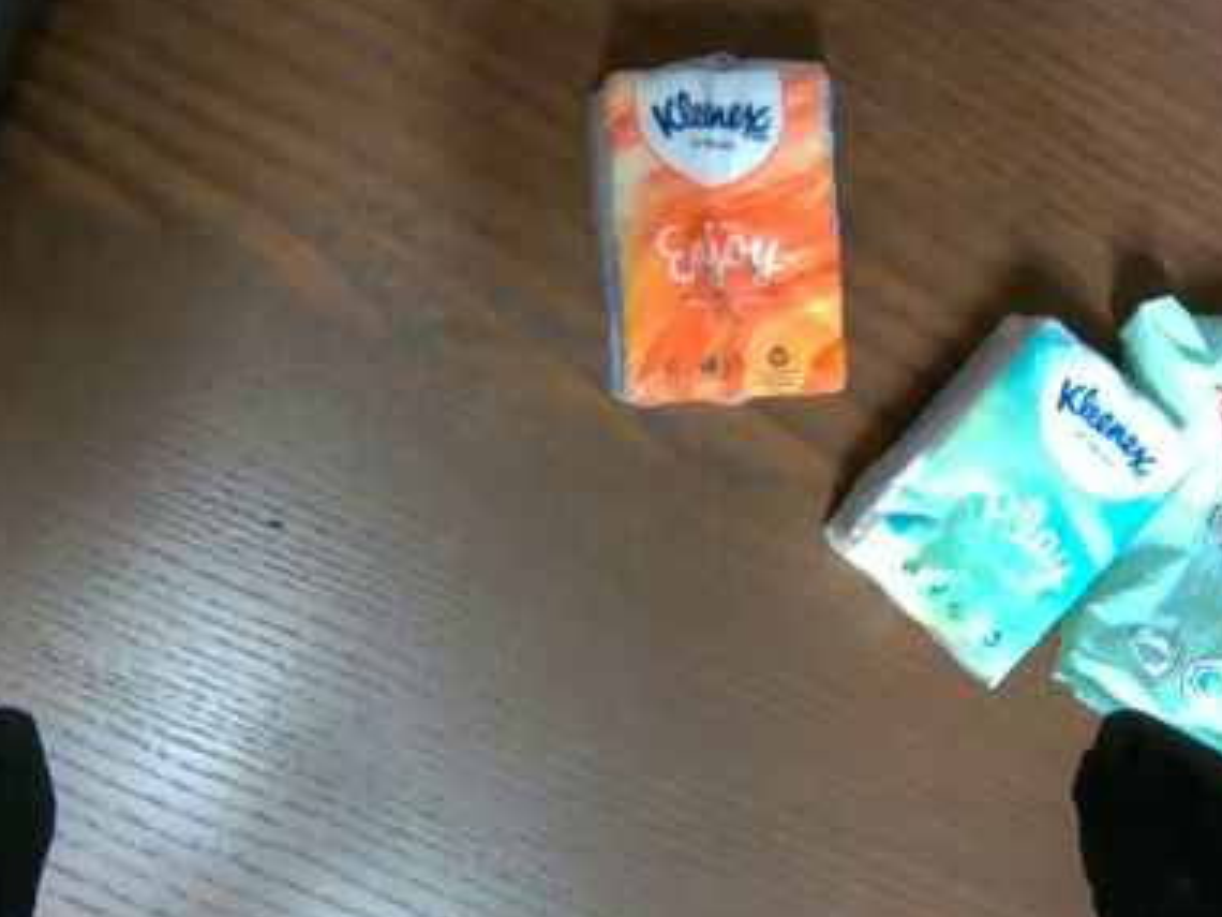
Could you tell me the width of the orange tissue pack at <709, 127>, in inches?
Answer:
2.1 in, roughly.
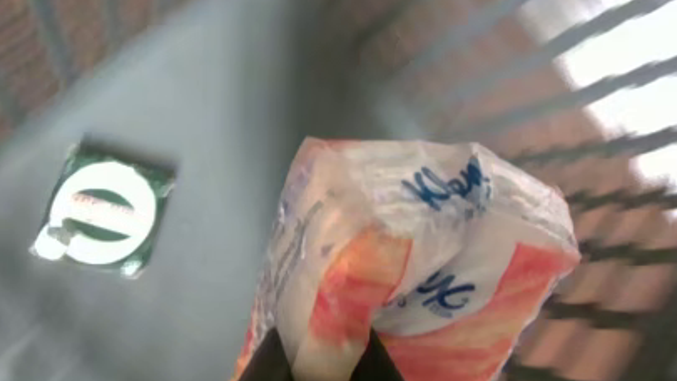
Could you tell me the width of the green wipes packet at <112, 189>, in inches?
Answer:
2.4 in, roughly.
